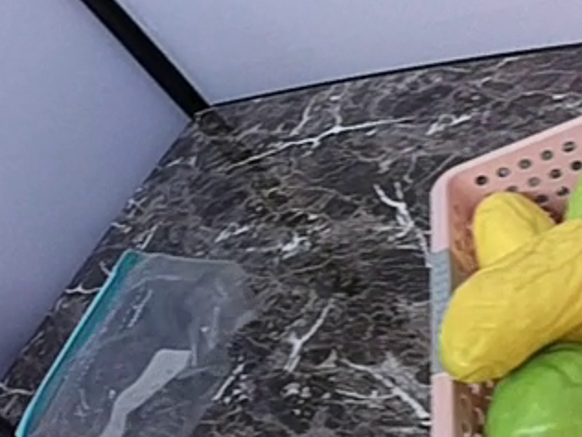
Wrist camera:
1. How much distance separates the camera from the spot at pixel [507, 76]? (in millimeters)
Close to 557 mm.
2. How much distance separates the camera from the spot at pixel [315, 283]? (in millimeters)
Close to 529 mm.
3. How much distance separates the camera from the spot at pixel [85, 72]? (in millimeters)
Close to 906 mm.
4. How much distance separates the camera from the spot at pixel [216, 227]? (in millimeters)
Close to 692 mm.
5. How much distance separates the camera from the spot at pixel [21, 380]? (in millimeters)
Close to 741 mm.
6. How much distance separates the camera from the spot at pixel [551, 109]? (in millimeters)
Close to 493 mm.
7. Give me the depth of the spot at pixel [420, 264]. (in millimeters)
Estimated at 469 mm.
